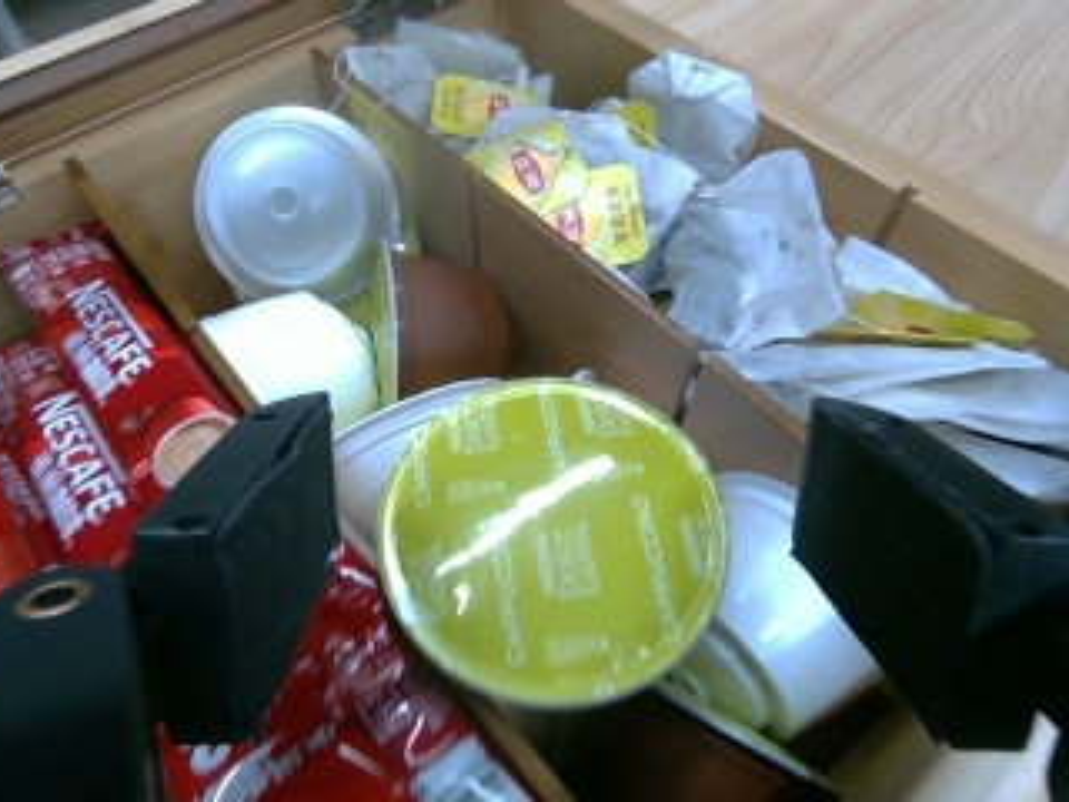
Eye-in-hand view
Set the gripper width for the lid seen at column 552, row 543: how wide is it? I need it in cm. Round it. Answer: Roughly 5 centimeters.
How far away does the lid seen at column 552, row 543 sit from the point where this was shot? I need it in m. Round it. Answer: Roughly 0.11 meters.
